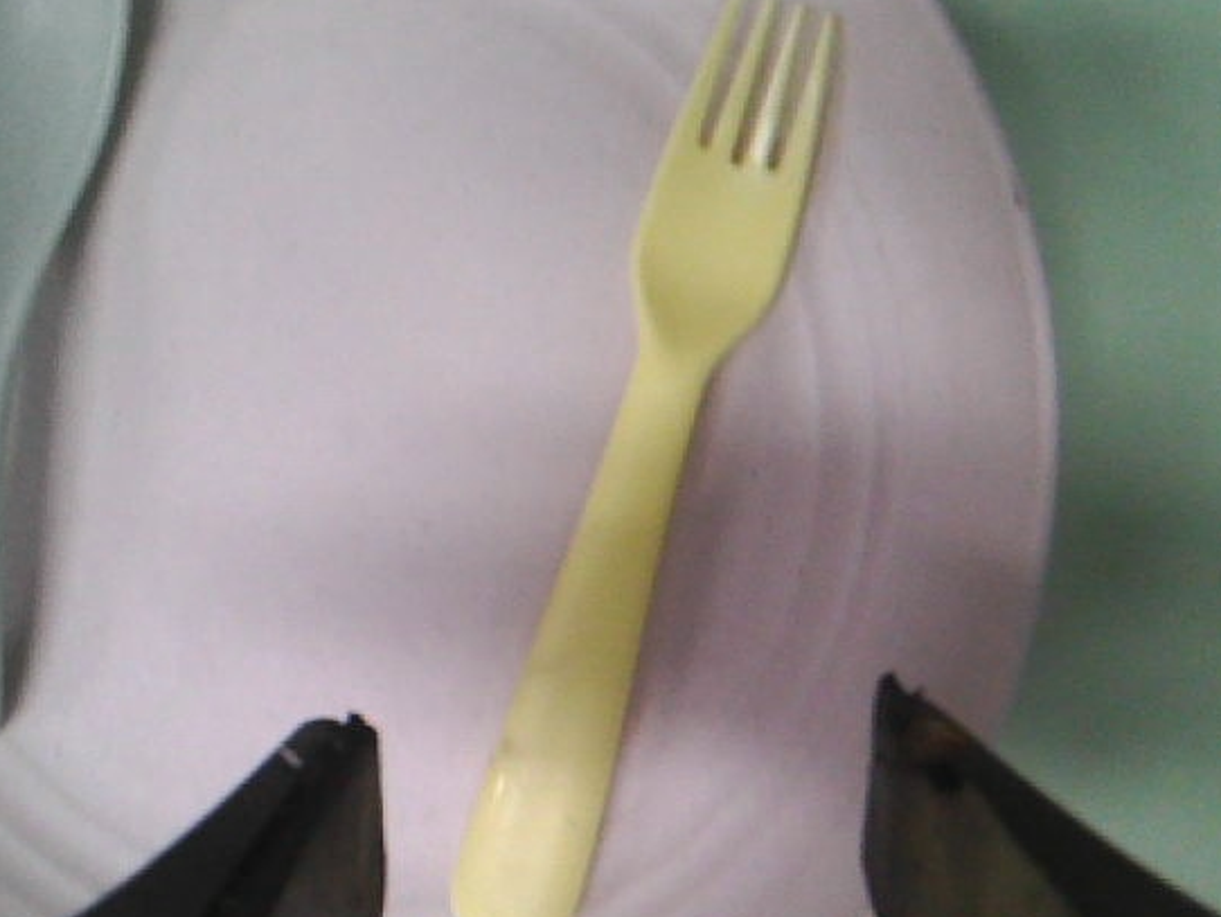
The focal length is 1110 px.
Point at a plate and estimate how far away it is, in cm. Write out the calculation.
Location: (325, 368)
Opposite edges: (10, 515), (1048, 515)
Size in pixels = 1048 - 10 = 1038 px
Actual size: about 17.5 cm
Depth = focal length * actual size / size in pixels = 1110 * 17.5 / 1038 = 18.7 cm
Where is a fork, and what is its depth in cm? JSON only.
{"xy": [717, 235], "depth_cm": 18.6}
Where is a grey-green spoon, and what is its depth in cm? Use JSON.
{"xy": [10, 59], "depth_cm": 18.4}
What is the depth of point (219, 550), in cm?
19.7
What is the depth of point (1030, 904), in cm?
7.7
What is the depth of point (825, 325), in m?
0.192
